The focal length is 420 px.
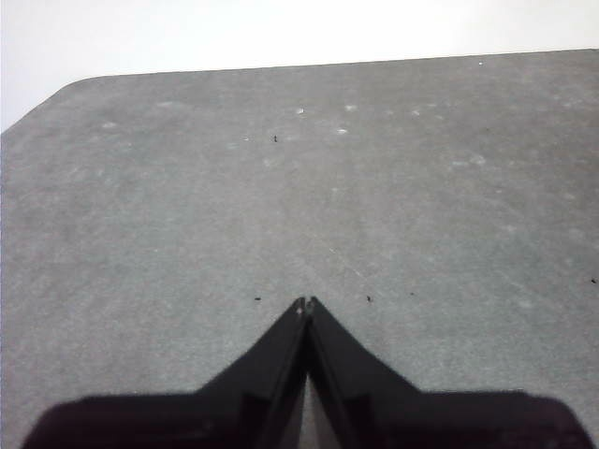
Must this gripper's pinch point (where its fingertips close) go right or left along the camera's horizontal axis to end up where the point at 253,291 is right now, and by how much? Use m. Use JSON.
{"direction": "left", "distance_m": 0.036}

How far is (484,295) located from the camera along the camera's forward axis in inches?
10.89

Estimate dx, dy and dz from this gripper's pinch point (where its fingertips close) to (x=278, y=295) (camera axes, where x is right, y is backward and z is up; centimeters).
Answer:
(-1.9, -15.2, -2.0)

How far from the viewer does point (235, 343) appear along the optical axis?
25.5 centimetres

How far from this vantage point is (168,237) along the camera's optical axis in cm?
34.4

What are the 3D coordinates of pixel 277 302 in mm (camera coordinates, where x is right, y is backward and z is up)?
(-19, -280, -51)

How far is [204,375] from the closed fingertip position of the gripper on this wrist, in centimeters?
13.3

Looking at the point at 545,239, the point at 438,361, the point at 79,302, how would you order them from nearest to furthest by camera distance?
the point at 438,361 → the point at 79,302 → the point at 545,239

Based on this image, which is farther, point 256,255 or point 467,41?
point 467,41

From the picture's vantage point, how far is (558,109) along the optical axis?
51.0cm

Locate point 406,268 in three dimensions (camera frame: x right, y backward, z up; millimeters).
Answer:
(70, -299, -31)

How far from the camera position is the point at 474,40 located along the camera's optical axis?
693 mm

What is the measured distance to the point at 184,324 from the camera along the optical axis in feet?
0.884

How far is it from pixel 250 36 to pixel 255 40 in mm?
11

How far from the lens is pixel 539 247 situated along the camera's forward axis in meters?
0.311

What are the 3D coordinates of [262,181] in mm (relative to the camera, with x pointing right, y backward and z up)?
(-42, -408, 42)

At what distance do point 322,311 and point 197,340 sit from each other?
0.165 m

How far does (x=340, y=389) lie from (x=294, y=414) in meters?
0.033

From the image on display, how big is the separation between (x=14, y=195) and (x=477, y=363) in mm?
427

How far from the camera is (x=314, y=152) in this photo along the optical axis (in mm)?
453

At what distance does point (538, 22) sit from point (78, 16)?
719 mm

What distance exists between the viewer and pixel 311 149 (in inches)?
18.09

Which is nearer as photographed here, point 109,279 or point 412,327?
point 412,327

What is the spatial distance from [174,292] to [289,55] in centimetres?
52.2

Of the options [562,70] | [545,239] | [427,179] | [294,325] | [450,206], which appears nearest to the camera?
[294,325]

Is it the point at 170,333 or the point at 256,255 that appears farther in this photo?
the point at 256,255

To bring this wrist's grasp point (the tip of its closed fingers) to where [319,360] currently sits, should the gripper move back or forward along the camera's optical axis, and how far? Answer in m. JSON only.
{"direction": "back", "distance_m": 0.036}
